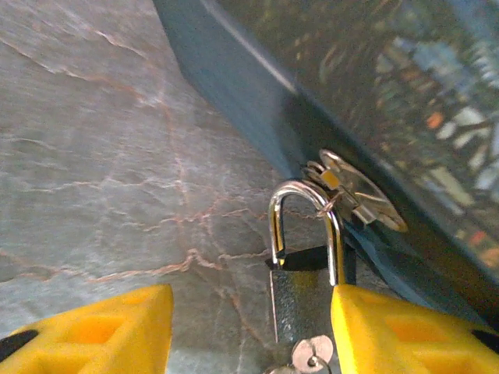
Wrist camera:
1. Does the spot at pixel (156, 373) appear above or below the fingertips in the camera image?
Below.
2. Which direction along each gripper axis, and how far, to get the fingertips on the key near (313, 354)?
Right: 2.2 cm / down: 3.6 cm / forward: 0.6 cm.
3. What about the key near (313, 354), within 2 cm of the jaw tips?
No.
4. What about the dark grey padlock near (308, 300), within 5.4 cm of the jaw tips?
Yes.
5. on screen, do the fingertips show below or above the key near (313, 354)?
Above.
